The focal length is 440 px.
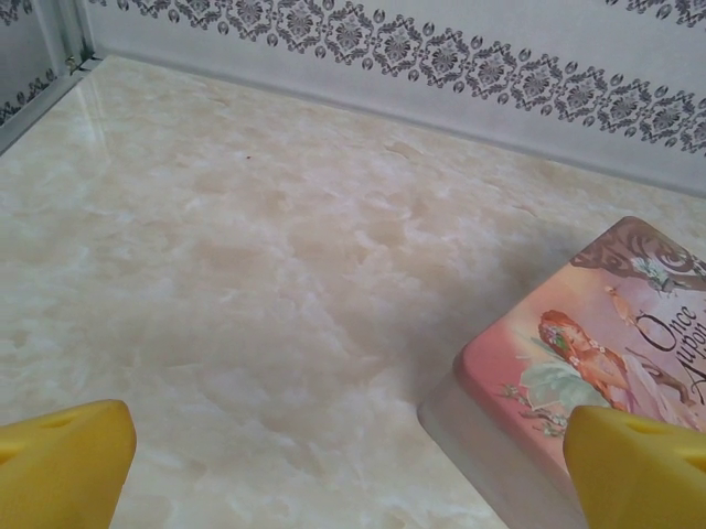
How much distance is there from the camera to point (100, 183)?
15.05 inches

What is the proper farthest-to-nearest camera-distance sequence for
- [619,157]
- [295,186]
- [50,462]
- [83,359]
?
1. [619,157]
2. [295,186]
3. [83,359]
4. [50,462]

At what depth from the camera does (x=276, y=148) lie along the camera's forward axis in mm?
464

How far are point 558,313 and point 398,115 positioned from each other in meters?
0.387

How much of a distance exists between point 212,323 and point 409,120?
0.398 m

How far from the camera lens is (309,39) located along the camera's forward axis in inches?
20.56

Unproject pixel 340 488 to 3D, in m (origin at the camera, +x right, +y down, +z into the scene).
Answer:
(-0.003, 0.134, 0.263)

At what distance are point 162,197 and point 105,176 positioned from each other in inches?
2.23

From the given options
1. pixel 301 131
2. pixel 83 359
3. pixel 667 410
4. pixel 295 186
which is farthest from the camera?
pixel 301 131

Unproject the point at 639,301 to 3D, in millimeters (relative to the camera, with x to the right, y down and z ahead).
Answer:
(202, 23, 296)

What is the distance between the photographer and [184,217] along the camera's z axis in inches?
14.80

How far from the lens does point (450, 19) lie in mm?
493

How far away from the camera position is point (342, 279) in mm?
367

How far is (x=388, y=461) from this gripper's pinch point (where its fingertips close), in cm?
20.8

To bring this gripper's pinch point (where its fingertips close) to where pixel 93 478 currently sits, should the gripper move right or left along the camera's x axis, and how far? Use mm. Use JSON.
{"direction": "left", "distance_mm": 48}

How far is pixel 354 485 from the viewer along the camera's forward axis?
0.265 m

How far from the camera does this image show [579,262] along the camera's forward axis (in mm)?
309

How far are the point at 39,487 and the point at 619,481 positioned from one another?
0.321 ft

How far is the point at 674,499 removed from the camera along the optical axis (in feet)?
0.214

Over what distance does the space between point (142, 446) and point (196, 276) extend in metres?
0.131

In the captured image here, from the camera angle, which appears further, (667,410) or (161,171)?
(161,171)

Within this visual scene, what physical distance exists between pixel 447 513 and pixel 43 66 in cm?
63.2

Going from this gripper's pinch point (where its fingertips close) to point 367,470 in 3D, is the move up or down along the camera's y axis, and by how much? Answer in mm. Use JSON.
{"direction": "down", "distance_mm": 93}

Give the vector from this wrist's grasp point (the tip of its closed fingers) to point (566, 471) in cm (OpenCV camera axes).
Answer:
(10.7, 6.5, 11.6)

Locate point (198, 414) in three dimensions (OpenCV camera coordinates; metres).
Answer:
(-0.094, 0.093, 0.274)

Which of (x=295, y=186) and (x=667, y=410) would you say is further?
(x=295, y=186)

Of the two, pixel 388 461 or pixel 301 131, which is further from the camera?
pixel 301 131
